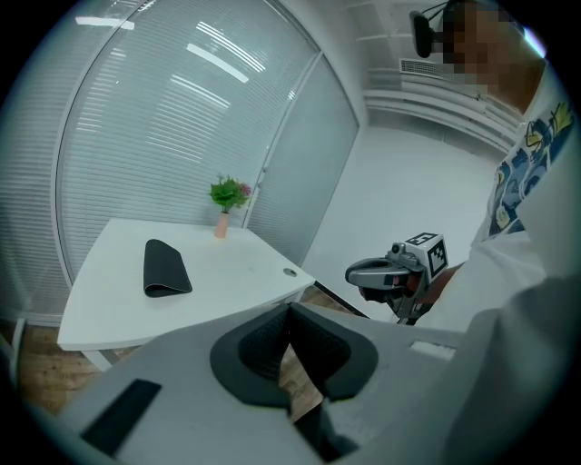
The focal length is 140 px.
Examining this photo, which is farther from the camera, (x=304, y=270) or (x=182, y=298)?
(x=304, y=270)

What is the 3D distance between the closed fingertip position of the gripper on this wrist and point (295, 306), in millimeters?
11

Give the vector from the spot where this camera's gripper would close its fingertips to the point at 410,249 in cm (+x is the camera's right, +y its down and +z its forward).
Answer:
(22.2, -2.1, 10.3)

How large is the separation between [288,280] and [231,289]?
0.246 meters

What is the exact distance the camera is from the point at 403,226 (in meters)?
1.438

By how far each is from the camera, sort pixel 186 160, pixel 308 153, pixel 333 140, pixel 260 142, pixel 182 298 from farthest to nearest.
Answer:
1. pixel 333 140
2. pixel 308 153
3. pixel 260 142
4. pixel 186 160
5. pixel 182 298

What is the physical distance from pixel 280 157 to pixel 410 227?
5.621ft

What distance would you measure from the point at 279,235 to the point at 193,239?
86.1 cm

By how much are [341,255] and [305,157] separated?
4.360 ft

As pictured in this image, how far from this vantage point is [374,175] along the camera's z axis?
5.344ft

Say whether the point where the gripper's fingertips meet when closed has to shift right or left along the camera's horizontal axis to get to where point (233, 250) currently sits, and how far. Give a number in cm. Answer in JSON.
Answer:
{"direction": "left", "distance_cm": 27.9}

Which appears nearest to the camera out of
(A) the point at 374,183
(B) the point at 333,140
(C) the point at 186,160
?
(C) the point at 186,160

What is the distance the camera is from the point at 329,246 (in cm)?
189.9

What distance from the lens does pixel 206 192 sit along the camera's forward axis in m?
0.700

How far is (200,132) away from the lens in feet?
1.750

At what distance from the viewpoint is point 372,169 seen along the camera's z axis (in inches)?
64.69

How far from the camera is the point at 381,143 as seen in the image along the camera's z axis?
158.2cm

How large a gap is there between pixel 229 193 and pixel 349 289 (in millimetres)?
1874

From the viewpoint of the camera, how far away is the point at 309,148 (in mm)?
1146

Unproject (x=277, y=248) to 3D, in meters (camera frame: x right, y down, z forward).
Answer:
(-0.138, 0.168, 1.412)

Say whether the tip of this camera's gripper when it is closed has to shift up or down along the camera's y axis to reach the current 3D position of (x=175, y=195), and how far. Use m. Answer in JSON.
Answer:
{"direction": "up", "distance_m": 0.245}

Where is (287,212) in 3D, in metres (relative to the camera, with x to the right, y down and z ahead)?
(-0.032, -0.194, 1.300)

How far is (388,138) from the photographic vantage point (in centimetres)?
153.7

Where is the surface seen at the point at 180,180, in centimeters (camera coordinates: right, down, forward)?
(-57.0, -26.9, 57.1)

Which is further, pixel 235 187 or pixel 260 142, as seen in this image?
pixel 260 142

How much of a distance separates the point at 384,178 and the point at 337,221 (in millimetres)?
882

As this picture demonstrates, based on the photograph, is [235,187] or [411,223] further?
[411,223]
